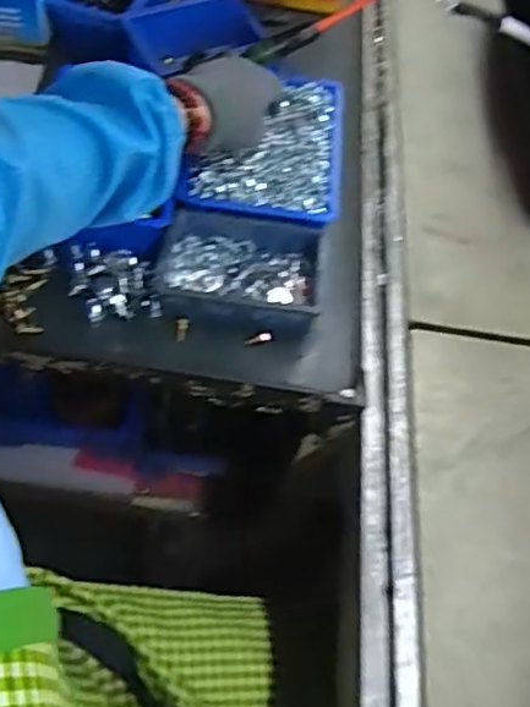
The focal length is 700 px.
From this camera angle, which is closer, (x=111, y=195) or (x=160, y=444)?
(x=111, y=195)

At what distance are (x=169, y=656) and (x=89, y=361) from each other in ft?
0.835

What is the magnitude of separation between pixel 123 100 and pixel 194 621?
0.458 metres

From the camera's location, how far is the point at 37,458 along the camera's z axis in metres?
0.970

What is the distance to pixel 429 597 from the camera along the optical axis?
0.567 metres

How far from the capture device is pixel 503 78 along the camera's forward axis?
838 mm

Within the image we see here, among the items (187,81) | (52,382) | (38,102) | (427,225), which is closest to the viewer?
(38,102)

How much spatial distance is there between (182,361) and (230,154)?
0.203 metres

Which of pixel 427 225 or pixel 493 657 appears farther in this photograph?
pixel 427 225

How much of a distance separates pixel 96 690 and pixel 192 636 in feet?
0.613

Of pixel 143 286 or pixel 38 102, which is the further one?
pixel 143 286

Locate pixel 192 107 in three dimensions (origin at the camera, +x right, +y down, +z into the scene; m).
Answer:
(-0.057, -0.194, 0.526)

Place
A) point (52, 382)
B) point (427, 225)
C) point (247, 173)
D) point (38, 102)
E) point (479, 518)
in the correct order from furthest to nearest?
point (52, 382) > point (427, 225) > point (247, 173) > point (479, 518) > point (38, 102)

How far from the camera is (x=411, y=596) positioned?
569 millimetres

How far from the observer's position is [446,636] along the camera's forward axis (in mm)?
556

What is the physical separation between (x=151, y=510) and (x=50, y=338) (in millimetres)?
431

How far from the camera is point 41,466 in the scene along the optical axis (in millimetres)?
971

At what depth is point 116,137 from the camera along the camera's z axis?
0.472 metres

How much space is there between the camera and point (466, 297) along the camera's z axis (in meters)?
0.710

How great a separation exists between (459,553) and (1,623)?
0.381 m

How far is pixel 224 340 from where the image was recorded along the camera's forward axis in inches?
24.86

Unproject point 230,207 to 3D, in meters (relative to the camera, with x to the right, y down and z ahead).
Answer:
(-0.032, -0.136, 0.634)

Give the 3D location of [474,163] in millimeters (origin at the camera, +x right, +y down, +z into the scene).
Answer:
(241, -222, 804)
